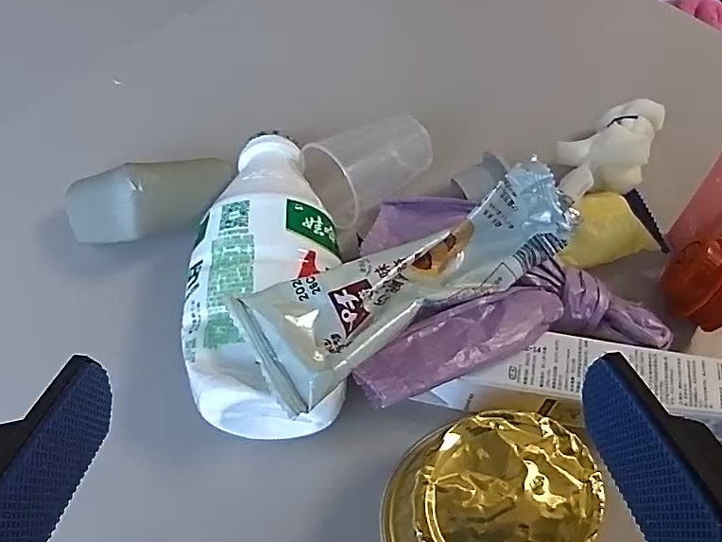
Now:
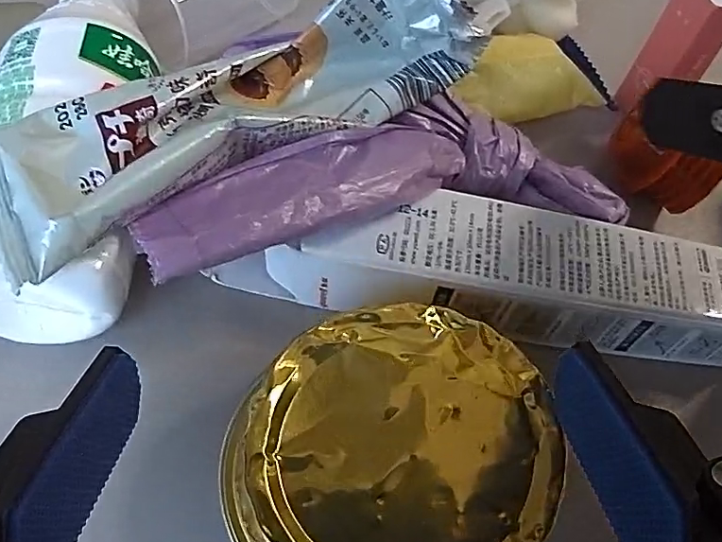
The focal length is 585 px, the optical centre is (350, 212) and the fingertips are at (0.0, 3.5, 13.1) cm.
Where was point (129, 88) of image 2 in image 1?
[346, 269]
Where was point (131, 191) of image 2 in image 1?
[364, 350]
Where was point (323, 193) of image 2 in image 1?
[481, 345]
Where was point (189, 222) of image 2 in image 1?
[396, 367]
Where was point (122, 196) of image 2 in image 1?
[359, 353]
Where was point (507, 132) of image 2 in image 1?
[590, 282]
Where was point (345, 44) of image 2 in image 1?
[485, 230]
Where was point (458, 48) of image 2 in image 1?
[562, 231]
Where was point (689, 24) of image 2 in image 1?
out of view
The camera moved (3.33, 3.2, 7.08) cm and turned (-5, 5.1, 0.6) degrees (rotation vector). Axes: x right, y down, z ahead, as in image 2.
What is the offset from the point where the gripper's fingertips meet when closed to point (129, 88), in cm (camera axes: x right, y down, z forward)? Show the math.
In image 1: (346, 269)
Lens distortion: too large to triangulate
Depth by eye ≈ 12.9 cm
Right of the camera ≈ -5.2 cm
Down from the camera ≈ -2.9 cm
Offset = (right, down, depth) − fingertips = (-5.2, -2.9, 12.9) − (0.0, 3.5, 13.1) = (-5.2, -6.4, -0.2) cm
Between the fingers? no
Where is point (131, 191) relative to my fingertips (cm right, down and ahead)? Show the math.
In image 1: (364, 350)
Lens distortion: small
Without the rotation = (364, 350) rotated by (5, -5.1, -0.6) degrees = (313, 297)
Parallax in x = 313 − 131 = 182 px
Pixels from centre = 313 − 350 = -37 px
Depth = (focal length × move right − pixels from centre × move ahead) / parallax = (585 × 3.33 − (-37) × 7.08) / 182 = (1948.05 − (-261.96)) / 182 = 2210.01 / 182 = 12.1 cm
Right of the camera ≈ -4.8 cm
Down from the camera ≈ -0.5 cm
Offset = (right, down, depth) − fingertips = (-4.8, -0.5, 12.1) − (0.0, 3.5, 13.1) = (-4.8, -4.0, -1.0) cm
Between the fingers? no
